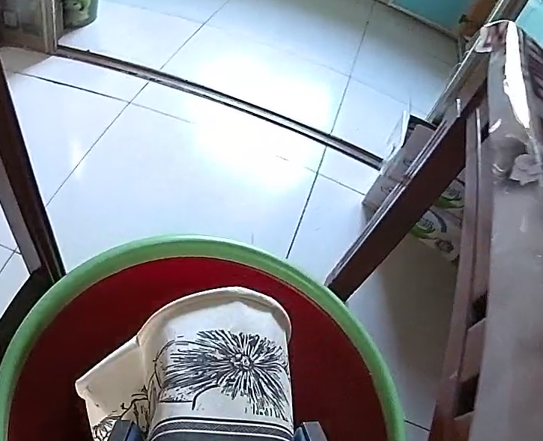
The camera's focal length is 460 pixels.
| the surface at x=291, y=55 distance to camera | 67.9 in |
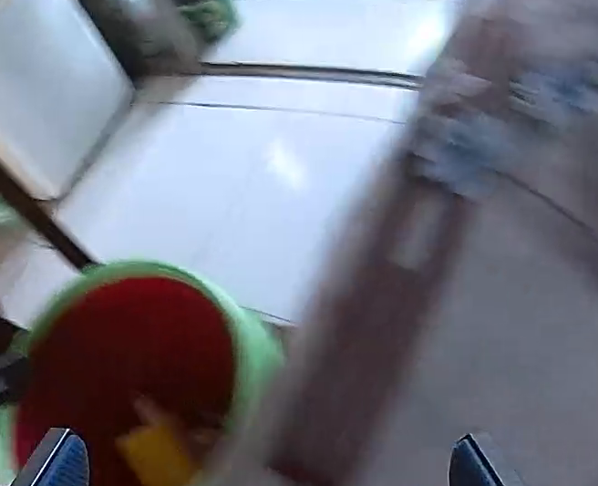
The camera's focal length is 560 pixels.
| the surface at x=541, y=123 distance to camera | 12.5 in |
